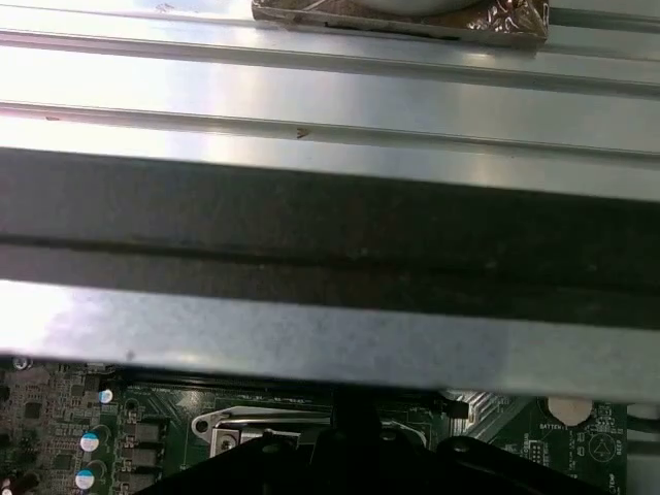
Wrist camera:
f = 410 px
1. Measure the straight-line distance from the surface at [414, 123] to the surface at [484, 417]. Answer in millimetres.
approx. 151 mm
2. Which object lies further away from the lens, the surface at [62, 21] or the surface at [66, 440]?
the surface at [62, 21]
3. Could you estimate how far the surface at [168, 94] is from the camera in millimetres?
approx. 219 mm
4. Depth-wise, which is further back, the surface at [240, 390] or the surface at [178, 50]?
the surface at [178, 50]
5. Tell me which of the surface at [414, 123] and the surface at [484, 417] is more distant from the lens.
the surface at [414, 123]
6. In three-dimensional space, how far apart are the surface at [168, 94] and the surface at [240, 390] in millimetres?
approx. 158 mm
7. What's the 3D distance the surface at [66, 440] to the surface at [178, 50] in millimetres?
approx. 201 mm
